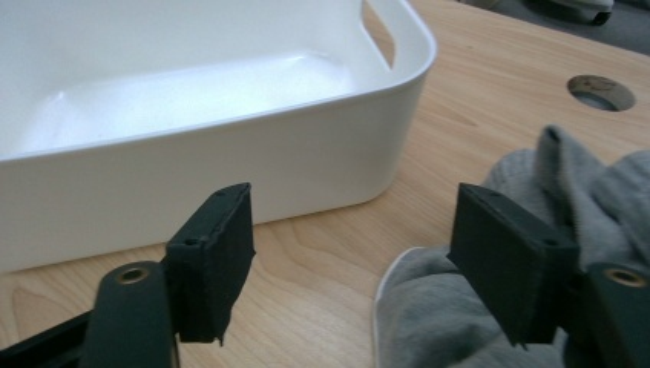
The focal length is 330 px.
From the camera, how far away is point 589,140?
0.243 meters

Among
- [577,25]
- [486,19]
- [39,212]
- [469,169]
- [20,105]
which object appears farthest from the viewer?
[577,25]

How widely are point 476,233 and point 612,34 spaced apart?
1919 mm

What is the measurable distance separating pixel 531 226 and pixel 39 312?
0.757 ft

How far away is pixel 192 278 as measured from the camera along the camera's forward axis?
0.067m

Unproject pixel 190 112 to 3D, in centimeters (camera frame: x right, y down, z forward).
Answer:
(-11.0, -5.9, 27.5)

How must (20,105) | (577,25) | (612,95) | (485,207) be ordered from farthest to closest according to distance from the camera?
(577,25) → (612,95) → (20,105) → (485,207)

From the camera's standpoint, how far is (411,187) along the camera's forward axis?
22.1 cm

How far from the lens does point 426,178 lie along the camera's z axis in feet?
0.739

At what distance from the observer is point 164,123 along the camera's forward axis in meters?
0.267

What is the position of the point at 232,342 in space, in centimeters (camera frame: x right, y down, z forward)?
(-4.5, 7.9, 16.4)

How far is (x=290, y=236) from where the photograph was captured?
0.657 feet

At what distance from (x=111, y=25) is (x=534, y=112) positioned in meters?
0.351

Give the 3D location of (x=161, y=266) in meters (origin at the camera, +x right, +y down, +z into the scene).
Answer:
(-0.033, 0.017, 0.067)

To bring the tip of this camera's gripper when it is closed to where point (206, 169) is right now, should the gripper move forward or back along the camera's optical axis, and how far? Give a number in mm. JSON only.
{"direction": "forward", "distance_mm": 38}

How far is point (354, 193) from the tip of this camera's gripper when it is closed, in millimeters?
86

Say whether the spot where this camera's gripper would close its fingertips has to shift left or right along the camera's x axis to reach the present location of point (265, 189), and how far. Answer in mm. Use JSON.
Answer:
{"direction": "left", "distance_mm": 39}

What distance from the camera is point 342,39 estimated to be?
29.7cm

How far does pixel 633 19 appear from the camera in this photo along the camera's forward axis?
149.7 centimetres

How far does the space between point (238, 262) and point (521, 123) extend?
10.05 inches

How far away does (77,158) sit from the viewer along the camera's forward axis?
0.429ft

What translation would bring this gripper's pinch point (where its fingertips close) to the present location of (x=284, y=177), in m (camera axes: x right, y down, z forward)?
(-0.029, -0.010, 0.056)

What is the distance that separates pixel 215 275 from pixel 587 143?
0.917ft

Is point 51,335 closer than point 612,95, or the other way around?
point 51,335

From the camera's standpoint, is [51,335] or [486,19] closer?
[51,335]

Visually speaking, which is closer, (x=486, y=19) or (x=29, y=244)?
(x=29, y=244)

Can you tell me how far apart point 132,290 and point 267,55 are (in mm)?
299
